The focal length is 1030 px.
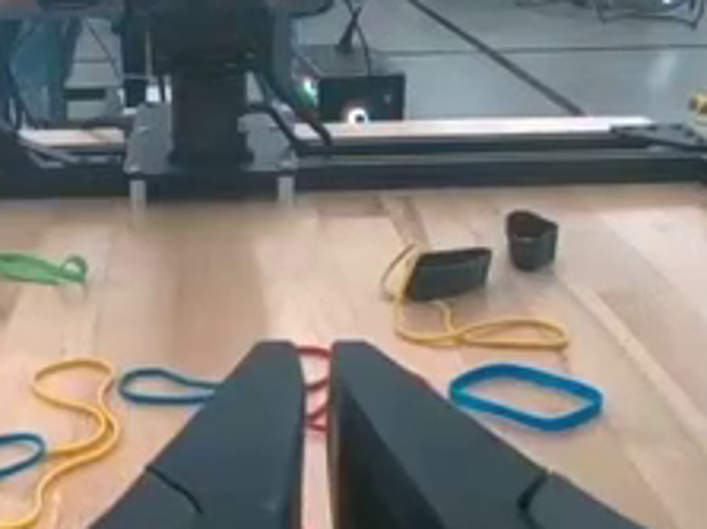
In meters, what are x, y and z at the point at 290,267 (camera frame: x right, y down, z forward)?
(-0.041, 0.002, 0.628)

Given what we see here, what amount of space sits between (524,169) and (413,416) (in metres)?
0.720

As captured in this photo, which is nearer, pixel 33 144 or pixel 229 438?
pixel 229 438

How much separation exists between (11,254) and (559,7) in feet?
15.896

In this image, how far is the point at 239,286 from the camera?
0.600 metres

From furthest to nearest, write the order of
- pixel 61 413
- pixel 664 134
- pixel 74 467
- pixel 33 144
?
1. pixel 664 134
2. pixel 33 144
3. pixel 61 413
4. pixel 74 467

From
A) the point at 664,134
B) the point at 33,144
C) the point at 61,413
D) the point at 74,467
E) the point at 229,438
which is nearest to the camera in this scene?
the point at 229,438

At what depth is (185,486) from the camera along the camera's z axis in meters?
0.074

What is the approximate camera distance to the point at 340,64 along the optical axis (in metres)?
3.280

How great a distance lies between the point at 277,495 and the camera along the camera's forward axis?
7.3 cm

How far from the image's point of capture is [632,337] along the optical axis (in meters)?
0.558

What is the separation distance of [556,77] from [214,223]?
12.124ft

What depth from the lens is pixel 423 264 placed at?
23.45 inches

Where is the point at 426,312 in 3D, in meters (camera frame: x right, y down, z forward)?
(0.037, 0.026, 0.577)

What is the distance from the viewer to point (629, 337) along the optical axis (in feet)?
1.830

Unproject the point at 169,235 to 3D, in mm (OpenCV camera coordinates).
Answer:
(-123, -19, 674)

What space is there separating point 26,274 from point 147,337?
12.2cm

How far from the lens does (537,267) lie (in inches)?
25.28

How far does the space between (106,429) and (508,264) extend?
29.2 centimetres

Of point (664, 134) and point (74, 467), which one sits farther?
point (664, 134)

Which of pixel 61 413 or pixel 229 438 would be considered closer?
pixel 229 438

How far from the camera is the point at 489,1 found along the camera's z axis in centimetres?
515.9

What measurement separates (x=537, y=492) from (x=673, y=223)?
677 millimetres
